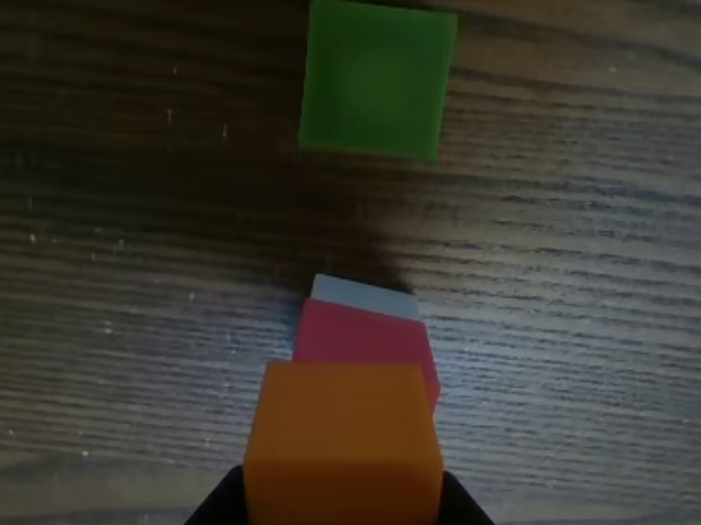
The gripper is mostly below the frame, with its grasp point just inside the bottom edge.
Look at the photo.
In the eye-in-hand camera, the up/down gap between the gripper's aim and the green cube at pixel column 379, row 75 is 0.059 meters up.
To center the orange cube at pixel column 342, row 479 on the tool axis, the gripper moves 0.001 meters to the right and 0.015 meters up.
Looking down the gripper's axis, the fingertips are behind the green cube at pixel column 379, row 75 by 0.044 meters.
